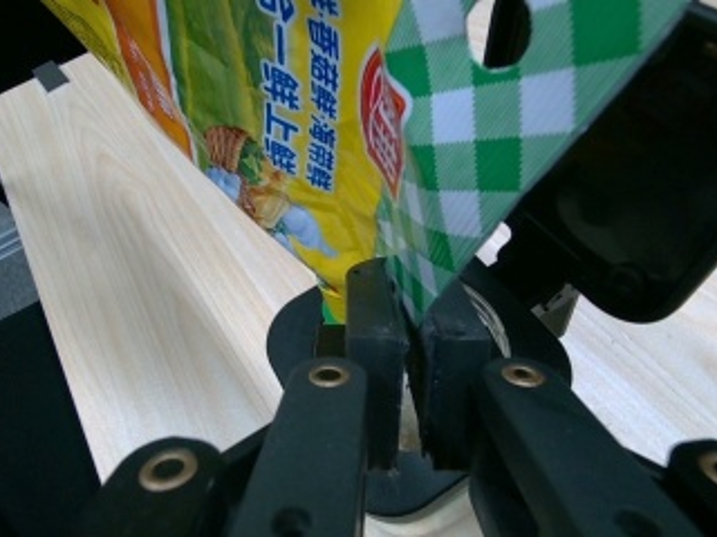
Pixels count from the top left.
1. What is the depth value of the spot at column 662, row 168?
0.101 m
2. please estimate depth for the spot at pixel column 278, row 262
0.269 m
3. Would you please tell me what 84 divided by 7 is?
It is 12
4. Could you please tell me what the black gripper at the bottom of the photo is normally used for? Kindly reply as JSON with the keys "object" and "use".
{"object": "black gripper", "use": "grasping and holding objects"}
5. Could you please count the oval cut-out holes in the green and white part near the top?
One hole
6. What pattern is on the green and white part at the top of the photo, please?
A checked (gingham) pattern
